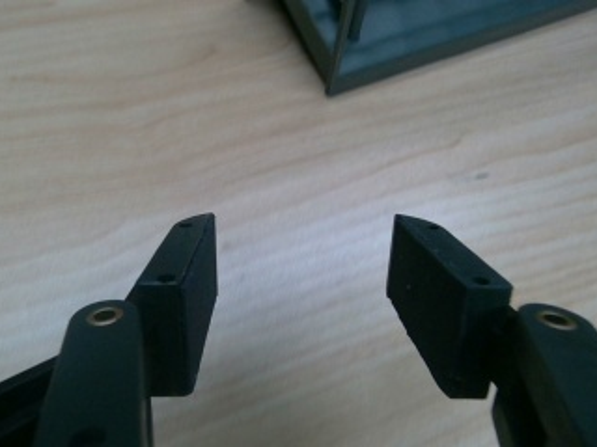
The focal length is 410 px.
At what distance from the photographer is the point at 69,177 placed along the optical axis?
6.10 inches

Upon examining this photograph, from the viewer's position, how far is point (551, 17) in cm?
25.8

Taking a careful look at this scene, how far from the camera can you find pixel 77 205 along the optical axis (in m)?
0.15

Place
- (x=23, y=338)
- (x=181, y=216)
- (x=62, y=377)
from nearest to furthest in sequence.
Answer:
(x=62, y=377) → (x=23, y=338) → (x=181, y=216)

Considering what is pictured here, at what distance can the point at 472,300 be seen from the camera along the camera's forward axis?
0.07 m

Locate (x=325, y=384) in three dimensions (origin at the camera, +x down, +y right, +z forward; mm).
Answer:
(52, 8, 132)

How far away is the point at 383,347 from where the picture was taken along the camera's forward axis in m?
0.14

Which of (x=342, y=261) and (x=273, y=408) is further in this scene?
(x=342, y=261)

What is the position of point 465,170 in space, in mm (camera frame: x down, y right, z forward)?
(-24, 74, 188)

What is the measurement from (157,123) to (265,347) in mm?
108

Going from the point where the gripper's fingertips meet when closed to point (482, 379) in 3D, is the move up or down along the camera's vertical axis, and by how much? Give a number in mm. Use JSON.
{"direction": "down", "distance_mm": 21}

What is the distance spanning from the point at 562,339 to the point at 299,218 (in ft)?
0.35

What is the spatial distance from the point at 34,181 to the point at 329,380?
13.4 cm

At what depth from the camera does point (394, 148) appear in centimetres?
18.9

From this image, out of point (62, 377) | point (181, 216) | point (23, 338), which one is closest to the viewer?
point (62, 377)

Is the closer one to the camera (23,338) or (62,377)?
(62,377)

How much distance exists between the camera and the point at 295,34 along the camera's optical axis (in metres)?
0.22

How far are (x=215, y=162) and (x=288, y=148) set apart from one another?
3.3cm

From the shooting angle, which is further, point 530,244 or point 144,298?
point 530,244

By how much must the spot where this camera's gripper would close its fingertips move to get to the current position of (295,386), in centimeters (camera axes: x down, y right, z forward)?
(4.5, -0.1, 1.7)

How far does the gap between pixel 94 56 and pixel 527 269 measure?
0.22 metres

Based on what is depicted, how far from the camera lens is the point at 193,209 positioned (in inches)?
6.18

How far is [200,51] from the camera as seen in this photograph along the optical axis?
205mm

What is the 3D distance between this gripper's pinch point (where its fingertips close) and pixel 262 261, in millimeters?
40

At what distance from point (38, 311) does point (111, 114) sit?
0.09 meters

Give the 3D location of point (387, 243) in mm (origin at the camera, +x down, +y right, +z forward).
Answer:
(8, 34, 163)

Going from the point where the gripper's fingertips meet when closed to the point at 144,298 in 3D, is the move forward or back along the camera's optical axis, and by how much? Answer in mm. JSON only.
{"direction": "back", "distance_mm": 43}
